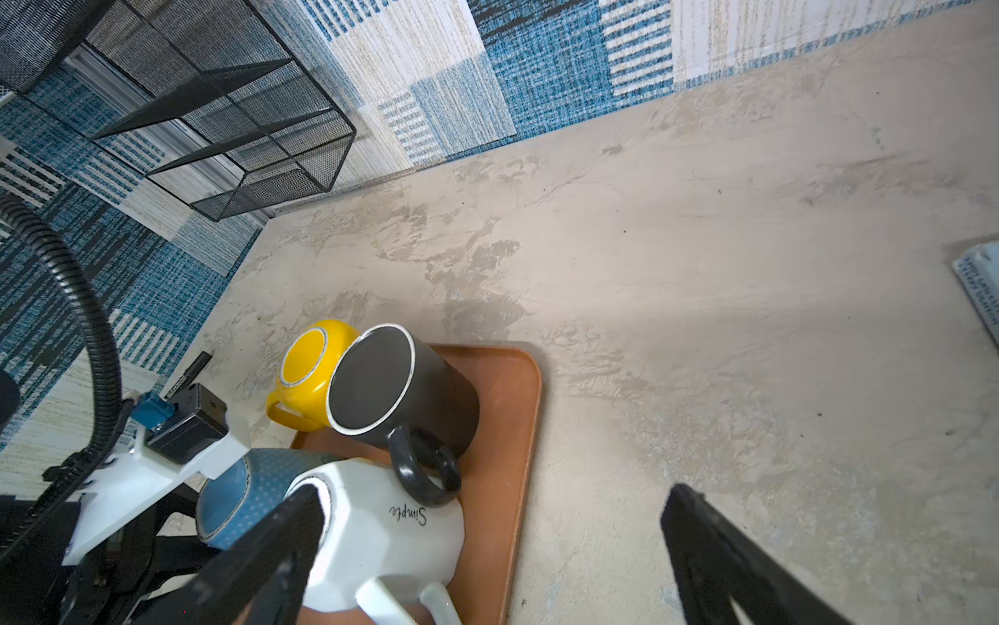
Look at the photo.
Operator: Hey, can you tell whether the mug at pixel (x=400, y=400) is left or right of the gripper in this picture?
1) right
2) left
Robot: 2
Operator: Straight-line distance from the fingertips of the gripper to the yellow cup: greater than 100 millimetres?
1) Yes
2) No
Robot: 1
